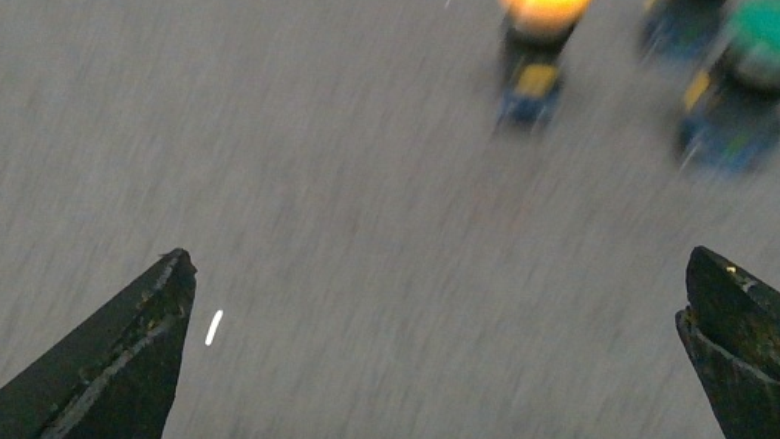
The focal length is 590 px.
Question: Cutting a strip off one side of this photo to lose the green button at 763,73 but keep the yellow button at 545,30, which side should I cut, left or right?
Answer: right

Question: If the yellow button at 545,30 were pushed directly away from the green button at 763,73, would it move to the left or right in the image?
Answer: left

